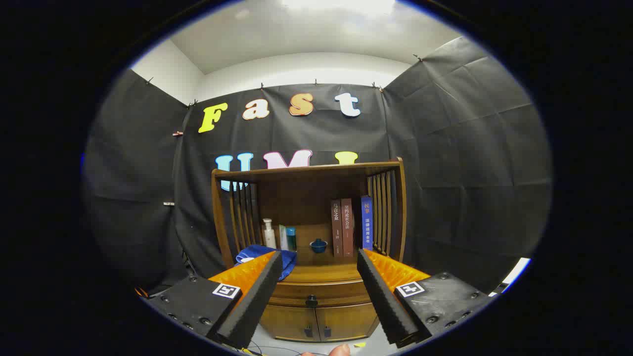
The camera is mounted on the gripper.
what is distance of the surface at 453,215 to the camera 2.1 ft
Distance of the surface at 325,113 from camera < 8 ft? Yes
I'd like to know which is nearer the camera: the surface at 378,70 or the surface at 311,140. The surface at 311,140
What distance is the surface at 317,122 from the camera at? 4.0 ft
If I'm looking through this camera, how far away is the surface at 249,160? 3.7 ft
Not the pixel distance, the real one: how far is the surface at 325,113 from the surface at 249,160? 2.4 ft
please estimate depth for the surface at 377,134 4.0 ft
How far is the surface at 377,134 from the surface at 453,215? 3.0 ft
